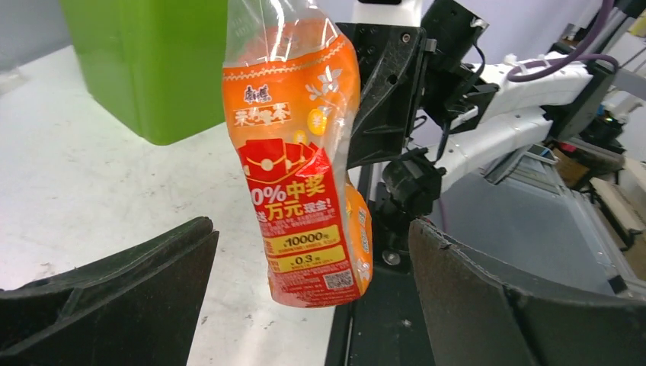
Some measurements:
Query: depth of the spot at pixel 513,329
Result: 6.6 cm
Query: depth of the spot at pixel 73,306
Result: 6.5 cm
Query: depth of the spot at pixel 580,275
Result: 64.8 cm
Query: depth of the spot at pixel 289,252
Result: 14.4 cm
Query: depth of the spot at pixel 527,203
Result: 78.0 cm
